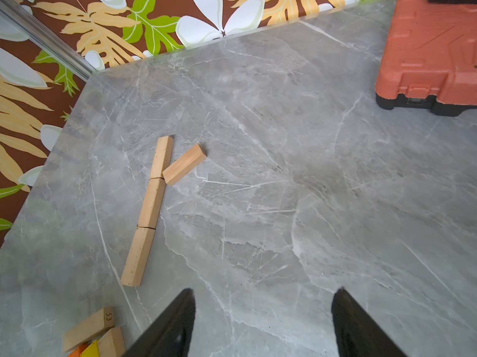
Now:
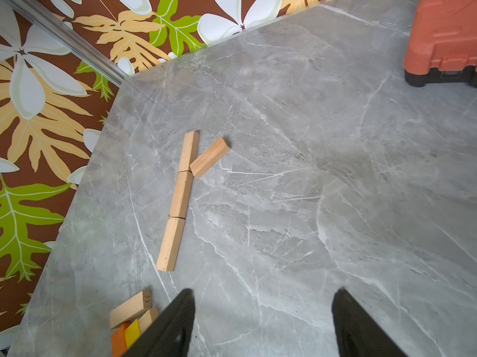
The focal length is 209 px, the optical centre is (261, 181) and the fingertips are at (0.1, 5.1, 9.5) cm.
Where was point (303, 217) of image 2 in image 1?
[278, 230]
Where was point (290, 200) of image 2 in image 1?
[266, 213]
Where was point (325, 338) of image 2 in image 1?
[297, 354]
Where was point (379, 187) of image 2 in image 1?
[350, 203]
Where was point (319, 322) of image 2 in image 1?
[292, 337]
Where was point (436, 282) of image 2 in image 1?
[400, 296]
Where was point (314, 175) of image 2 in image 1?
[290, 188]
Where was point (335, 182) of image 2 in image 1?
[310, 196]
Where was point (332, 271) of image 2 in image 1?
[306, 285]
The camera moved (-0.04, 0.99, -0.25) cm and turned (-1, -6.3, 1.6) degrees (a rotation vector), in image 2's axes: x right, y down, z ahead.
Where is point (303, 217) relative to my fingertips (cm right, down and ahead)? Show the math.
Match in image 1: (278, 230)
Lens distortion: small
Without the rotation = (278, 230) rotated by (1, 6.3, -1.6) degrees = (303, 226)
Disparity in y = 226 - 217 = 9 px, too small to triangulate
Depth by eye ~ 25.9 cm
Right of the camera ~ 5.1 cm
Down from the camera ~ 4.2 cm
From the fingertips = (right, down, depth) - fingertips = (5.1, 4.2, 25.9) - (0.1, 5.1, 9.5) = (5.0, -0.9, 16.4) cm
Between the fingers? no
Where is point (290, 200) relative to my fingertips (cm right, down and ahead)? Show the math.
Match in image 1: (266, 213)
Lens distortion: small
Without the rotation = (266, 213) rotated by (1, 6.3, -1.6) degrees = (290, 209)
Disparity in y = 209 - 200 = 9 px, too small to triangulate
Depth by eye ~ 27.4 cm
Right of the camera = (x - centre x) * depth / focal length = (290 - 261) * 27.4 / 209 = 3.8 cm
Down from the camera = (y - centre y) * depth / focal length = (200 - 181) * 27.4 / 209 = 2.5 cm
From the fingertips = (right, down, depth) - fingertips = (3.8, 2.5, 27.4) - (0.1, 5.1, 9.5) = (3.7, -2.6, 17.9) cm
Between the fingers? no
